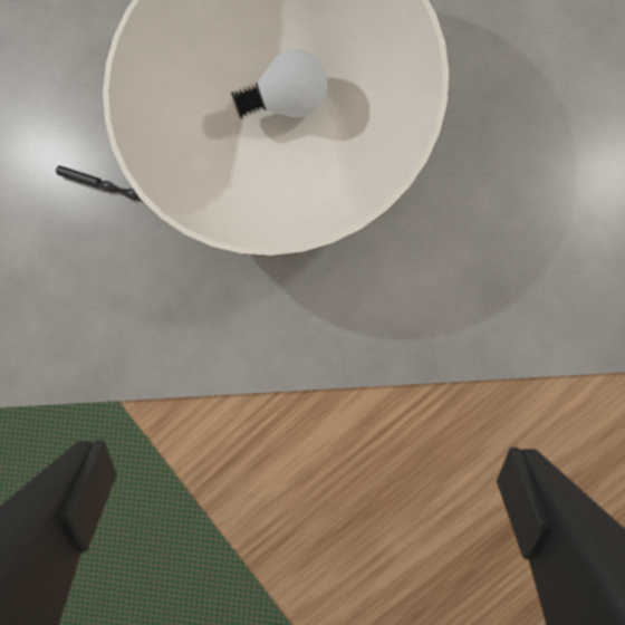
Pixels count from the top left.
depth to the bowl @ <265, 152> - 304 millimetres
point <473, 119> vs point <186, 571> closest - Point <473, 119>
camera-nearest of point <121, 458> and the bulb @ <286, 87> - The bulb @ <286, 87>
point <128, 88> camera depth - 268 millimetres
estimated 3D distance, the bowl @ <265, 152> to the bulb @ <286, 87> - 45 millimetres
